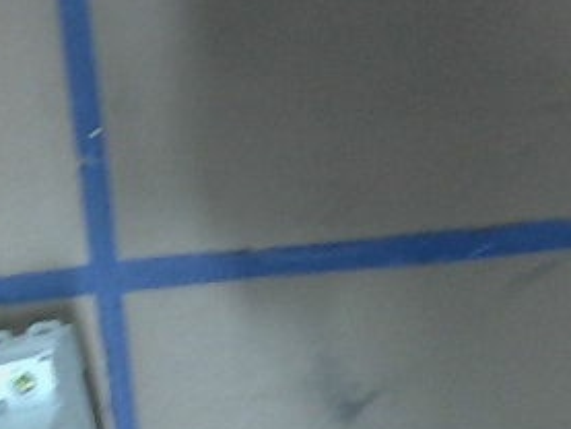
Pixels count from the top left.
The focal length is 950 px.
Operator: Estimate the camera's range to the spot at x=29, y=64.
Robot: It's roughly 303 mm from the lens.
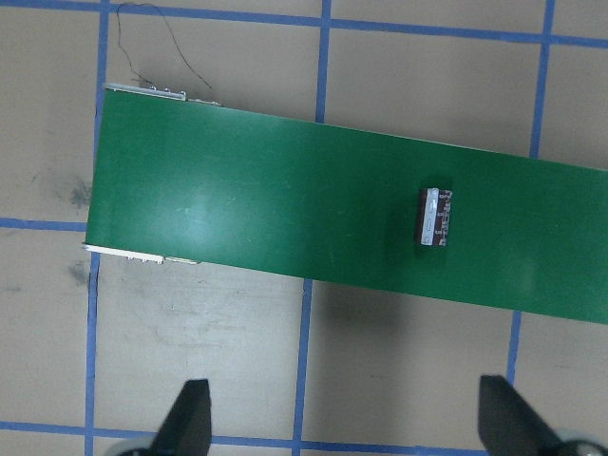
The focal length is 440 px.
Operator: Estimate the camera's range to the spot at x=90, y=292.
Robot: It's roughly 498 mm from the lens.
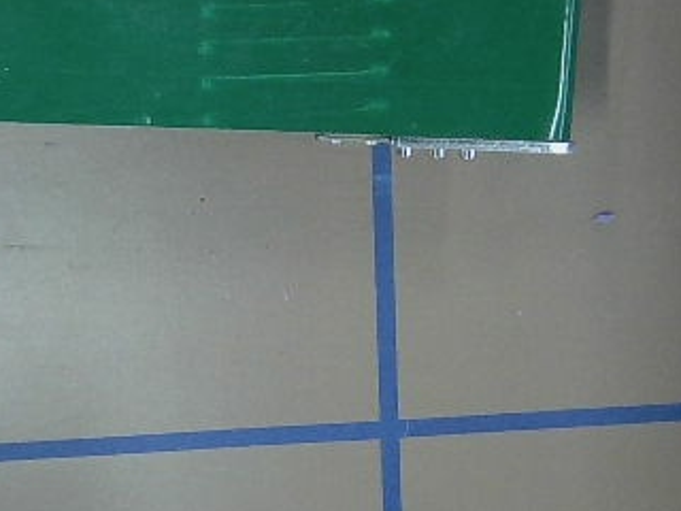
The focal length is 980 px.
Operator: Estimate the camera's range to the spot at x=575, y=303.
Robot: It's roughly 526 mm from the lens.
